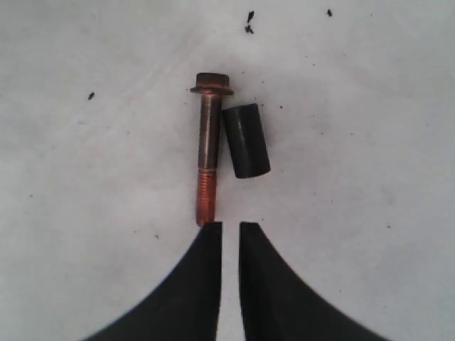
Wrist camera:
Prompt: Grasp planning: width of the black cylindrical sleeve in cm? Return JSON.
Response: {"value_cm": 1.7}

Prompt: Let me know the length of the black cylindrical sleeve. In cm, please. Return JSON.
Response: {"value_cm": 3.3}

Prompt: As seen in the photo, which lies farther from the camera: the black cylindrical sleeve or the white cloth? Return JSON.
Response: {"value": "white cloth"}

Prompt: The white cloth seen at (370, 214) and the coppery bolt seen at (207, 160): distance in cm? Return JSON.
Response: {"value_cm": 9.2}

